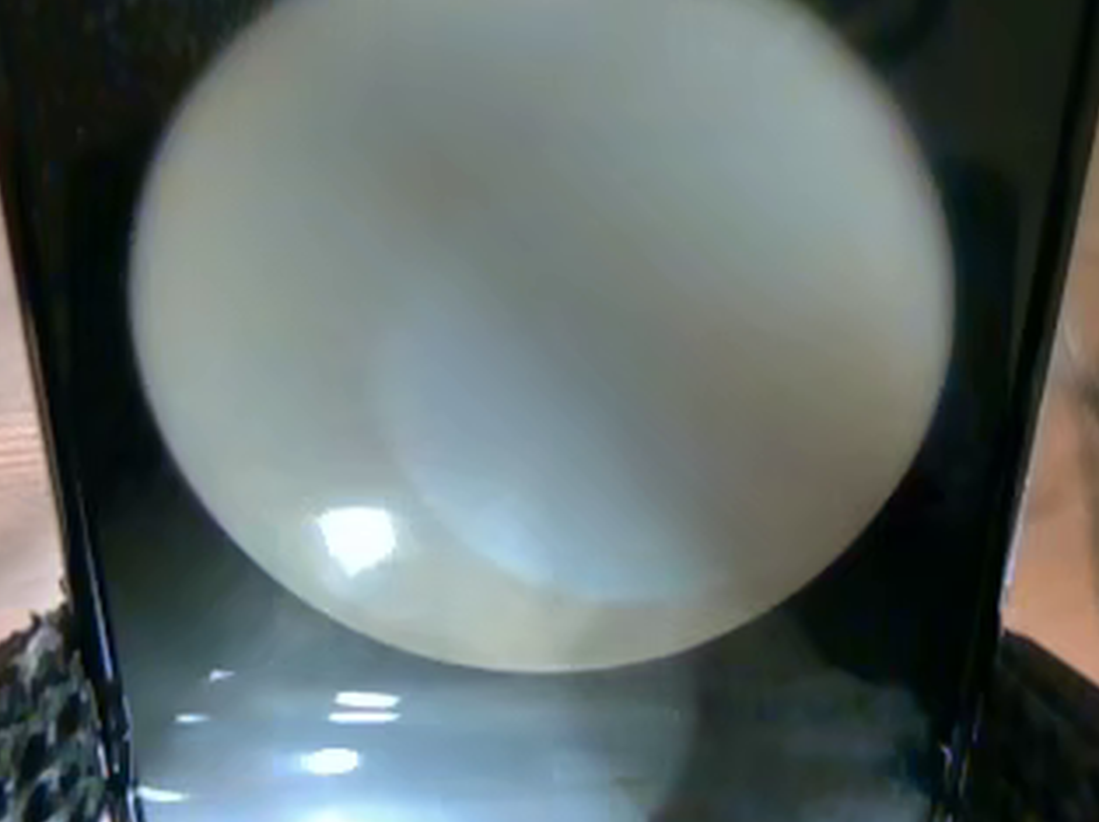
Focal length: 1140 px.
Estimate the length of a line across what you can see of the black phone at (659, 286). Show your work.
Real size ≈ 7.2 cm
Endpoints: (19, 286), (1058, 286)
Apparent size = 1058 - 19 = 1039 px
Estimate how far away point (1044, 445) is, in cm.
48.2
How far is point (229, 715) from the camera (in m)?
0.09
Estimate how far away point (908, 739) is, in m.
0.09
